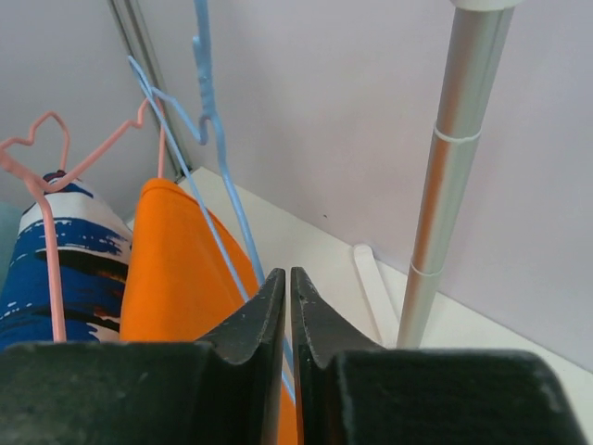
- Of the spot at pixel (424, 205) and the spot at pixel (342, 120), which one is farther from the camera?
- The spot at pixel (342, 120)
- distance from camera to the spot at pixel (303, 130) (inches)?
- ~19.2 inches
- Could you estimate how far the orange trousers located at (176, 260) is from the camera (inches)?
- ~10.9 inches
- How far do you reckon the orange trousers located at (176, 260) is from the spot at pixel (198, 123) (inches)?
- ~16.1 inches
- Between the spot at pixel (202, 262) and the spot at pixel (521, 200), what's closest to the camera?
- The spot at pixel (202, 262)
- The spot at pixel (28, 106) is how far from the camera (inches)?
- ~19.3 inches
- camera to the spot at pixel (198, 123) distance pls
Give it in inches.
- ~24.5 inches
